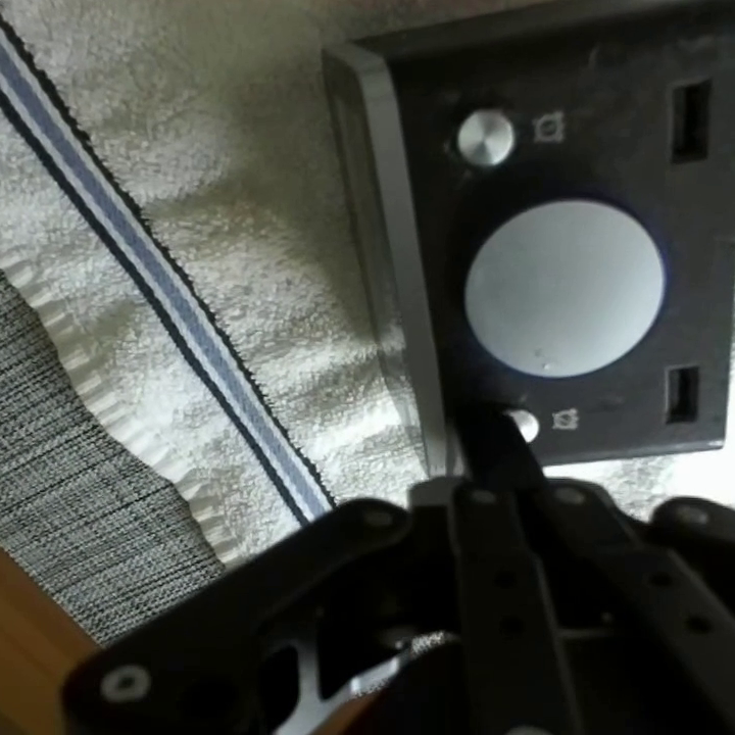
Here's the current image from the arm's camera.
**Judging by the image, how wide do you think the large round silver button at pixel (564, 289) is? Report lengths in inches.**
1.5

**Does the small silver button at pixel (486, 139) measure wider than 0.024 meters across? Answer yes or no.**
no

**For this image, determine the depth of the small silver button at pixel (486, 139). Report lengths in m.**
0.138

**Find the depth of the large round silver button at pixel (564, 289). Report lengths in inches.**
5.9

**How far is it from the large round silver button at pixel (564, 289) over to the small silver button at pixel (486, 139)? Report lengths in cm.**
3.3

